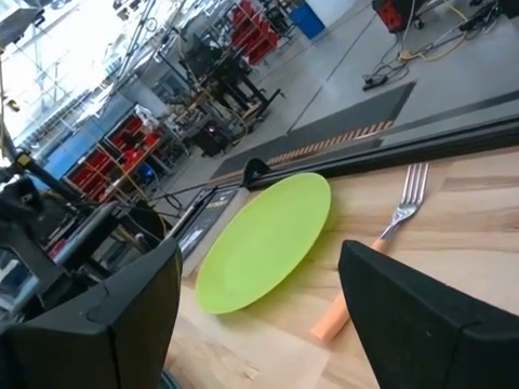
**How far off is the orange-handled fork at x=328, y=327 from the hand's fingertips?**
Something like 22 centimeters.

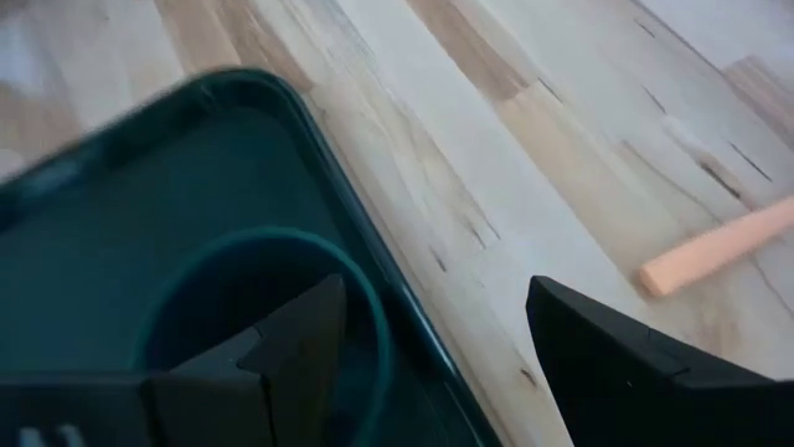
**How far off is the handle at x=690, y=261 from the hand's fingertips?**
Something like 17 centimeters.

